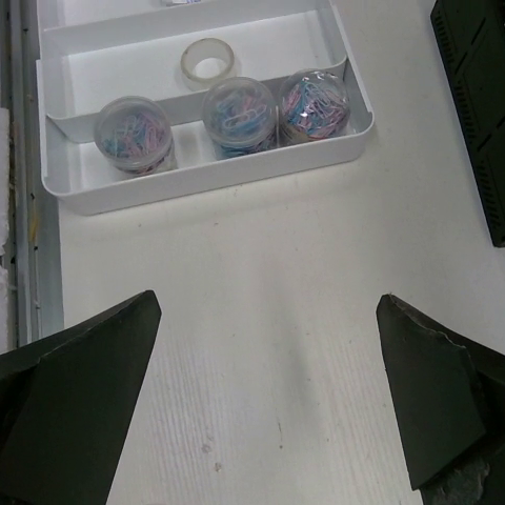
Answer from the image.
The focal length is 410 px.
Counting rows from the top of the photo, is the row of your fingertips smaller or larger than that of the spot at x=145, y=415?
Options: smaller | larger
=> smaller
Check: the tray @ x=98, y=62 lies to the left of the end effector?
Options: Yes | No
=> Yes
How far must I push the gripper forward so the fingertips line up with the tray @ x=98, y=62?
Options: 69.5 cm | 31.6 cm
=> 31.6 cm
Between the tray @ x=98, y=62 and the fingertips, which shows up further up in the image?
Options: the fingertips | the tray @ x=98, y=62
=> the tray @ x=98, y=62
